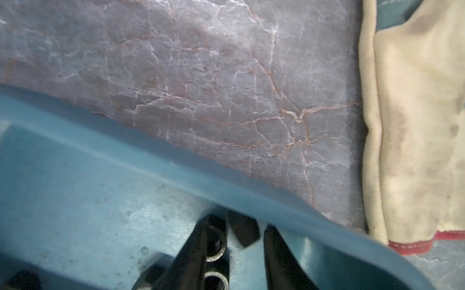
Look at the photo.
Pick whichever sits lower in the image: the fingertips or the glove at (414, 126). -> The fingertips
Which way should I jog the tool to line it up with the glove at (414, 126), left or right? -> Right
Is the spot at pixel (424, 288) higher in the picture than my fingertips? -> No
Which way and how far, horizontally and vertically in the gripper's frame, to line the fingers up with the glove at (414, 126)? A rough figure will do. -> Right 4 in, up 2 in
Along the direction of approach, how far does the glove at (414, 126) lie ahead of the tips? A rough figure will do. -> Roughly 1 in
